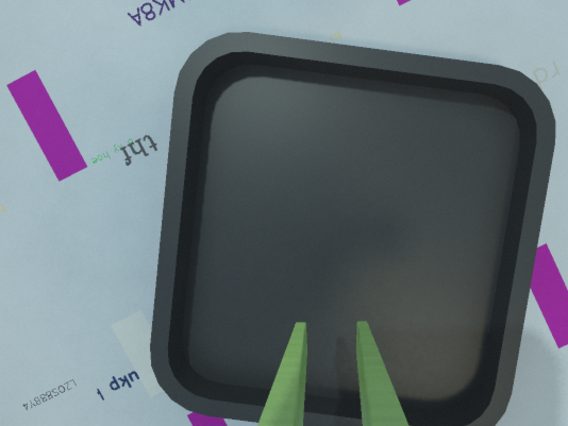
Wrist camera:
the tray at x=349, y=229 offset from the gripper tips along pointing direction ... 2.0 in
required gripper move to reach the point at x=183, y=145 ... Left 2.2 in; up 1.9 in; forward 2.0 in
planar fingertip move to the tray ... Right 0.3 in; up 0.5 in
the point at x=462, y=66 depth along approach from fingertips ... 2.3 in
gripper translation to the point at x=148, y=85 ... Left 3.0 in; up 2.7 in; forward 3.0 in
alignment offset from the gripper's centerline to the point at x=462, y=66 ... Right 2.0 in; up 3.0 in
